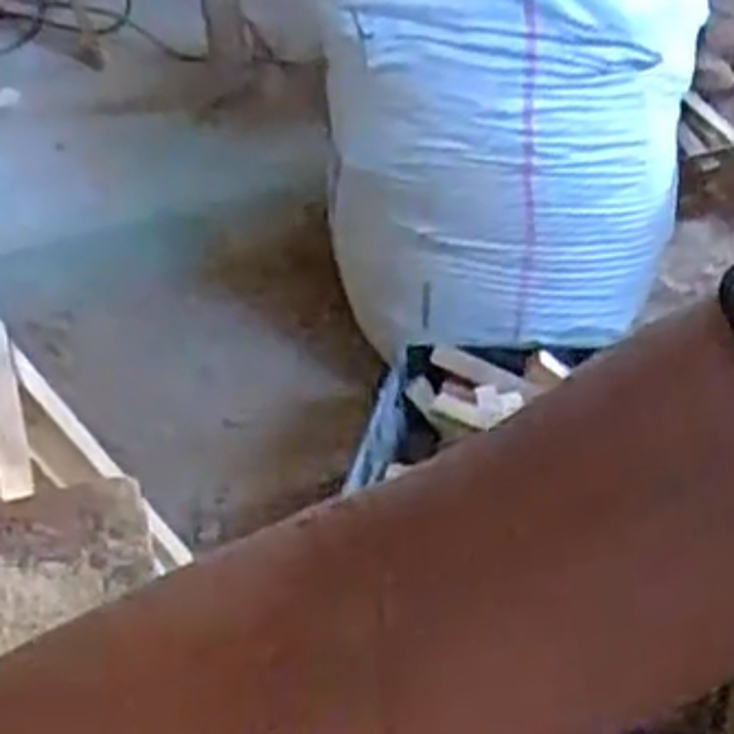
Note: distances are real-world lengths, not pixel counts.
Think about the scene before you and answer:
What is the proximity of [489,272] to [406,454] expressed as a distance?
0.860 ft

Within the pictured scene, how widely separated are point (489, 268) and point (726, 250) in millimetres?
486

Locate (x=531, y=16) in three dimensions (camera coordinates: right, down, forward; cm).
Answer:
(16.7, -35.8, 126.4)

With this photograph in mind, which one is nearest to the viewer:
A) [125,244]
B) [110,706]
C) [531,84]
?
[110,706]

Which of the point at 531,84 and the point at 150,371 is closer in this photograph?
the point at 531,84

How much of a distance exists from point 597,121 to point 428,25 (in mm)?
219

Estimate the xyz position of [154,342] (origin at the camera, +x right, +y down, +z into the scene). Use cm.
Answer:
(-30.4, -3.7, 187.9)

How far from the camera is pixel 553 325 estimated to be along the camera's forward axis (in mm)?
1562

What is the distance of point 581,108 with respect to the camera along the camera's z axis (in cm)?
135.1

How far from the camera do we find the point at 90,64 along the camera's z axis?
7.349 feet

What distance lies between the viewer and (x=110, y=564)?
0.470 metres

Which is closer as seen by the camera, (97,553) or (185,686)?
(185,686)

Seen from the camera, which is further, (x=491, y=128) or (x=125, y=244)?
(x=125, y=244)

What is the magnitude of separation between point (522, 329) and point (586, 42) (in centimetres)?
39.6

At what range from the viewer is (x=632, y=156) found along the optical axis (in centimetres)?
144.1

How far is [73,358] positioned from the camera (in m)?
1.857

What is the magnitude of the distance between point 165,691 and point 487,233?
121.5 centimetres

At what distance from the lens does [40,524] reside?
0.487m

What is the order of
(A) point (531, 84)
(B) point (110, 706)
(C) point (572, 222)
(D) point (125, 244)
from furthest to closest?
1. (D) point (125, 244)
2. (C) point (572, 222)
3. (A) point (531, 84)
4. (B) point (110, 706)

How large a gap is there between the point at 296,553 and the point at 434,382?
44.25 inches

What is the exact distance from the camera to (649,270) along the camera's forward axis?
1.597m

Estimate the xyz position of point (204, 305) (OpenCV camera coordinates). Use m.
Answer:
(-0.233, -0.091, 1.878)

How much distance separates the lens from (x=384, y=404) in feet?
4.575
